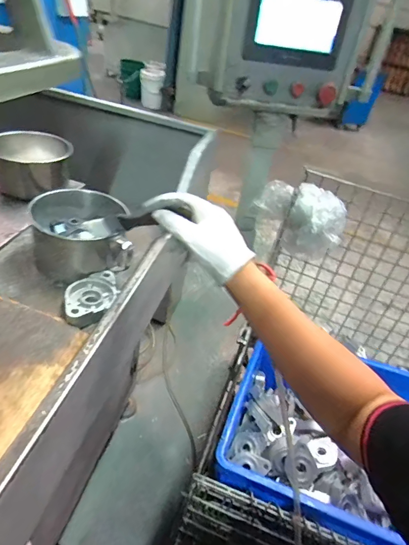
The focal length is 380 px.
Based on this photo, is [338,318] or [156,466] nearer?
[156,466]

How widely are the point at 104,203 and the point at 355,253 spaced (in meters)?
0.966

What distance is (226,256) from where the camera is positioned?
42.2 cm

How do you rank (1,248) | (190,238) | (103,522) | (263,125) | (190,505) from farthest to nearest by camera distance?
(103,522) > (263,125) > (190,505) > (1,248) > (190,238)

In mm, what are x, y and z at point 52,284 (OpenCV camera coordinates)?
(-217, 17, 540)

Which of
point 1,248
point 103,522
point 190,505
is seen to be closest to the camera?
point 1,248

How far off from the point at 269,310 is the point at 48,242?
328mm

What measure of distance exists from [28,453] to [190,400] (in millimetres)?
1254

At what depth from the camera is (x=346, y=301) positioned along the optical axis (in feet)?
4.579

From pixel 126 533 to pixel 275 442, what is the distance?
1.967 feet

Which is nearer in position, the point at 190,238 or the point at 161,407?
the point at 190,238

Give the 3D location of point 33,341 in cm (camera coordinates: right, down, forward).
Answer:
(-19.6, 7.9, 43.4)

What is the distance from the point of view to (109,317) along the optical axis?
18.53 inches

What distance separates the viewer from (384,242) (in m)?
1.237

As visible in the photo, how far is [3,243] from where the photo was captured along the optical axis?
604 millimetres

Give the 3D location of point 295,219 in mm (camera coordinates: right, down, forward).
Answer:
(230, -133, 957)

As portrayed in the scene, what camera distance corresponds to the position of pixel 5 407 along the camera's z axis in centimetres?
36.8

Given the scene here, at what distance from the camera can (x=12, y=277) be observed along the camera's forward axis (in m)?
0.536

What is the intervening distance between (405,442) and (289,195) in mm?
717

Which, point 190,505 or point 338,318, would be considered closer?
point 190,505

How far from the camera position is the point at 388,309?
139.4 centimetres

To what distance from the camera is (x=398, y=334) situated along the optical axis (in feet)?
4.697

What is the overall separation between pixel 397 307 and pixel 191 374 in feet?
2.712
